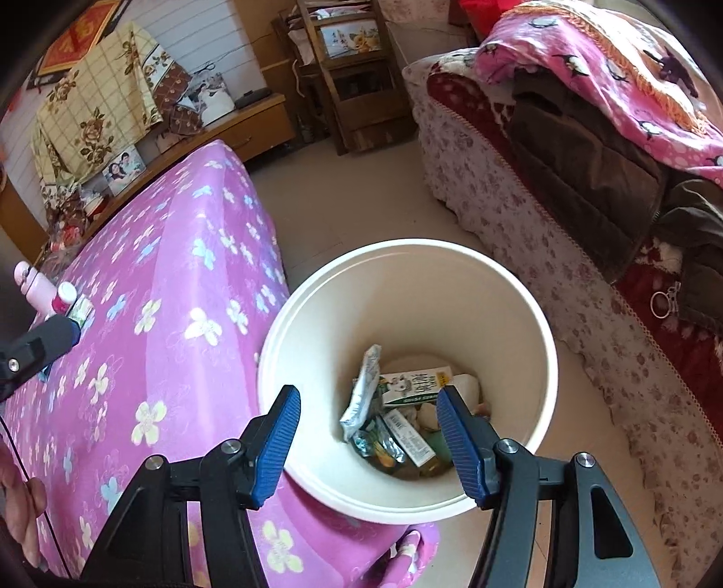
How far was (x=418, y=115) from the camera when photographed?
2.011 ft

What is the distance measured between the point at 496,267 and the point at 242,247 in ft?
1.121

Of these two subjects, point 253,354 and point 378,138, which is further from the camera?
point 378,138

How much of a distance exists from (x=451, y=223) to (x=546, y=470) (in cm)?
83.8

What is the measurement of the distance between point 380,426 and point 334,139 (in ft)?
4.377

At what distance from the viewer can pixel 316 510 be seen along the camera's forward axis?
0.636ft

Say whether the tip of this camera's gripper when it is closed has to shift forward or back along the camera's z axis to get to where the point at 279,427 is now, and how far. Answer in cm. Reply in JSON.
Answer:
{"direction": "back", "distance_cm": 3.8}

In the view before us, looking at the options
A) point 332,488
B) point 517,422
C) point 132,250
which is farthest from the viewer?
point 132,250

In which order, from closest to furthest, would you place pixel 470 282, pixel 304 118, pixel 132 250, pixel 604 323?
pixel 470 282 → pixel 132 250 → pixel 604 323 → pixel 304 118

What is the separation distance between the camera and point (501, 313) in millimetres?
260

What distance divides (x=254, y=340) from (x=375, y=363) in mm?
169

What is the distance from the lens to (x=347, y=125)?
1.024 m

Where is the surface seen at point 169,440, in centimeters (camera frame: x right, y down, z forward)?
(-12.3, 7.5, 13.3)

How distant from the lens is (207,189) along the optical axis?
1.108ft

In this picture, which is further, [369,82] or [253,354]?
[369,82]

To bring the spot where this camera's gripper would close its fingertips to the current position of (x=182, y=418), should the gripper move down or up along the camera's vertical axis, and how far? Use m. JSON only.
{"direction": "down", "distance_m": 0.024}

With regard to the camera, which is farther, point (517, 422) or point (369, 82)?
point (369, 82)

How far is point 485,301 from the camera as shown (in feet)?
0.902

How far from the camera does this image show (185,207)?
0.312 meters

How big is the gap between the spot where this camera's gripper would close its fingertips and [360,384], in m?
0.230

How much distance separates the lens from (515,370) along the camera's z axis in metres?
0.260

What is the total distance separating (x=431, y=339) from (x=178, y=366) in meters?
0.331

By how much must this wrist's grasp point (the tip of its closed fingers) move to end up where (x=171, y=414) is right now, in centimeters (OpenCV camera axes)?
(-12.6, 2.4, 1.3)

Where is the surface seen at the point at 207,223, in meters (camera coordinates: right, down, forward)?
(-0.188, -0.117, 0.281)

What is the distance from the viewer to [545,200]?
322 mm

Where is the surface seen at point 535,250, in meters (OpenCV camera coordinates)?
(0.337, -0.139, 0.461)

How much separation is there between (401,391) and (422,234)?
0.552 m
